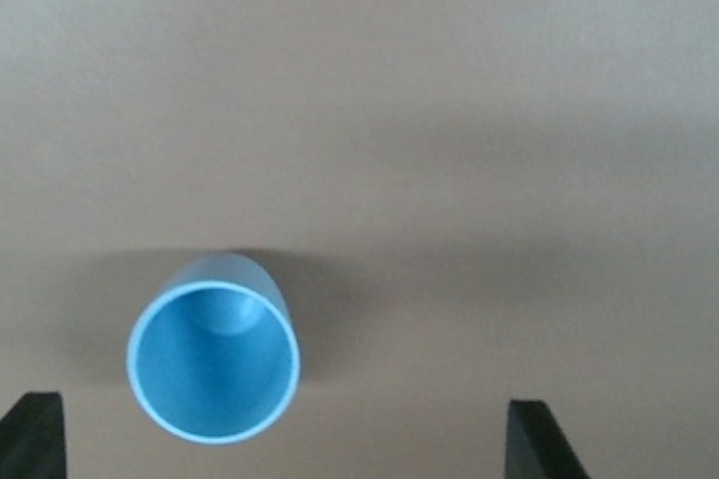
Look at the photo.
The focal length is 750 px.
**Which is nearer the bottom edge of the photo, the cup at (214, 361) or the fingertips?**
the fingertips

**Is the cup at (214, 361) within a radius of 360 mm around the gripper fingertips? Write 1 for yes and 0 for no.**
1

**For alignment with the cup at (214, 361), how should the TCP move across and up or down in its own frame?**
59 mm left and 79 mm down

